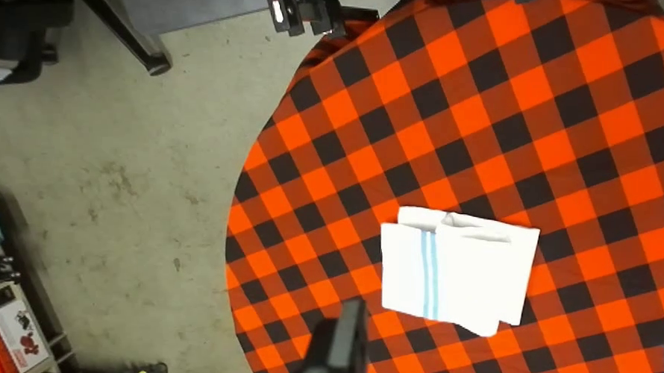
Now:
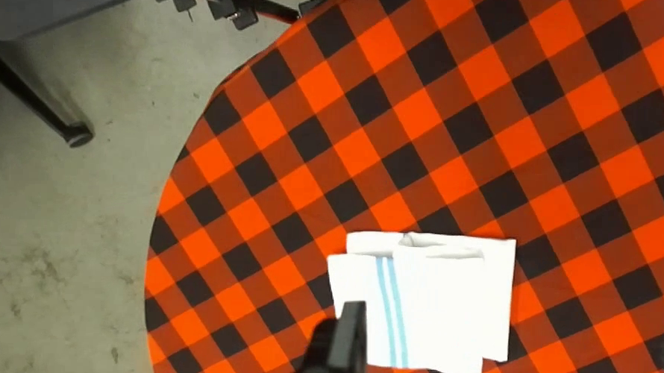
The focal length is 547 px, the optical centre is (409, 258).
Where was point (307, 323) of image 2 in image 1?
[358, 274]
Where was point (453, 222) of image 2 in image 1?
[490, 208]
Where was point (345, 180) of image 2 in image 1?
[403, 162]
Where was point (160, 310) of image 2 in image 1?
[238, 247]
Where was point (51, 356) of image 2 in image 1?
[122, 258]
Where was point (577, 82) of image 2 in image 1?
[610, 106]
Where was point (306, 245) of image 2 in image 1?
[364, 211]
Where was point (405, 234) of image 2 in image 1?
[448, 214]
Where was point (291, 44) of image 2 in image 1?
[369, 43]
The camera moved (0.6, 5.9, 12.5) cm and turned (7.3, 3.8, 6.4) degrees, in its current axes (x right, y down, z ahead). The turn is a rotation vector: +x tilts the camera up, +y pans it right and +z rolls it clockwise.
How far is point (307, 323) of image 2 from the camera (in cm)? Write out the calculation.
Same point in image 1: (358, 274)
Lens distortion: small
With the camera's turn undone = (358, 274) rotated by (-7.3, -3.8, -6.4) degrees = (326, 353)
Parallax in y = 353 − 323 = 30 px
Pixels from centre = 353 − 258 = 95 px
Depth = (focal length × move down − pixels from centre × move ahead) / parallax = (547 × 5.9 − 95 × 12.5) / 30 = (3227.3 − 1187.5) / 30 = 2039.8 / 30 = 68.0 cm
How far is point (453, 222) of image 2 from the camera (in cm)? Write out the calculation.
Same point in image 1: (490, 208)
Lens distortion: small
With the camera's turn undone = (490, 208) rotated by (-7.3, -3.8, -6.4) degrees = (451, 271)
Parallax in y = 271 − 222 = 49 px
Pixels from centre = 271 − 258 = 13 px
Depth = (focal length × move down − pixels from centre × move ahead) / parallax = (547 × 5.9 − 13 × 12.5) / 49 = (3227.3 − 162.5) / 49 = 3064.8 / 49 = 62.5 cm
